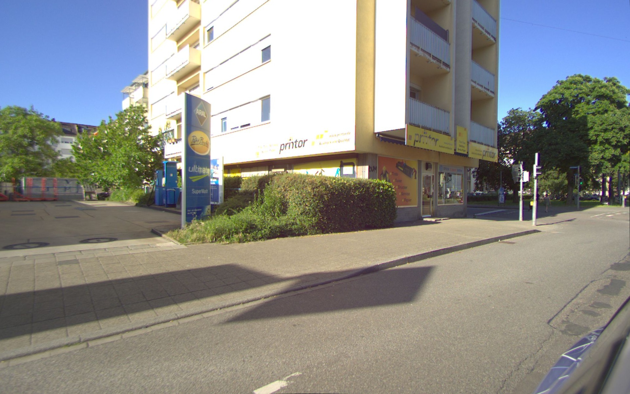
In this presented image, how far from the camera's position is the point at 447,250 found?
8.42 m

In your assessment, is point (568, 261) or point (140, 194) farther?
point (140, 194)

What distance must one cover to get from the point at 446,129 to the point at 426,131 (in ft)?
7.22

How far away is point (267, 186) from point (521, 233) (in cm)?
937

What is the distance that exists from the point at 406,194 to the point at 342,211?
579 centimetres

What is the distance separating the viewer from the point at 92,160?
82.0ft

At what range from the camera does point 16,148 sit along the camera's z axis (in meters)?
37.7

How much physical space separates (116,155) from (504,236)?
81.0ft

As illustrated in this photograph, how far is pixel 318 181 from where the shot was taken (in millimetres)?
10181

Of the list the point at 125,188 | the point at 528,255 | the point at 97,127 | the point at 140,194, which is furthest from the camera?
the point at 97,127

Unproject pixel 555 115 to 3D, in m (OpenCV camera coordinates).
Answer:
(27.55, -8.42, 36.69)

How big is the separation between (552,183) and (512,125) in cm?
2720

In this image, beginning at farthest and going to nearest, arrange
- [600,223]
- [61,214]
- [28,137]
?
1. [28,137]
2. [600,223]
3. [61,214]

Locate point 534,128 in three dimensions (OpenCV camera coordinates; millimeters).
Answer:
(28852, -8019, 42102)

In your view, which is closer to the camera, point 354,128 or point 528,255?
point 528,255

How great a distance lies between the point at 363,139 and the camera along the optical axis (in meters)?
12.7

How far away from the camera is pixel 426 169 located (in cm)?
1656

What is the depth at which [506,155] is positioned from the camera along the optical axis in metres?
40.0

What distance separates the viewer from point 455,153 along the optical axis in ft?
59.9

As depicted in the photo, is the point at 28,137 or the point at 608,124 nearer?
the point at 608,124

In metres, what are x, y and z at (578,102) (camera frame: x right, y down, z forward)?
(28.49, -9.22, 34.59)

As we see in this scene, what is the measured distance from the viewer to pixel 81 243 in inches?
299

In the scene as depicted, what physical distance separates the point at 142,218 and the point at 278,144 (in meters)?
6.78
